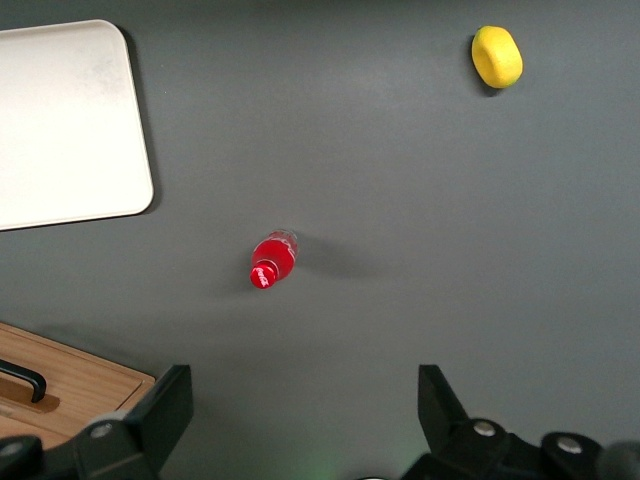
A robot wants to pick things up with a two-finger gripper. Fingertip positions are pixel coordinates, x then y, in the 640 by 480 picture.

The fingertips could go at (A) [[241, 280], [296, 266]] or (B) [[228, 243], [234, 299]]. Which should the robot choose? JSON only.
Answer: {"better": "A", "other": "misses"}

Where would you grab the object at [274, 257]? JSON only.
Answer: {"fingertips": [[246, 252], [289, 276]]}

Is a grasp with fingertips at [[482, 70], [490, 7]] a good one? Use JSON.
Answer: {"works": false, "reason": "finger_hits_object"}

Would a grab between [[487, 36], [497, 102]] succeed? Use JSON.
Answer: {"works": false, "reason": "finger_hits_object"}

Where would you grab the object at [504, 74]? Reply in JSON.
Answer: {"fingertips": [[463, 71], [518, 34]]}

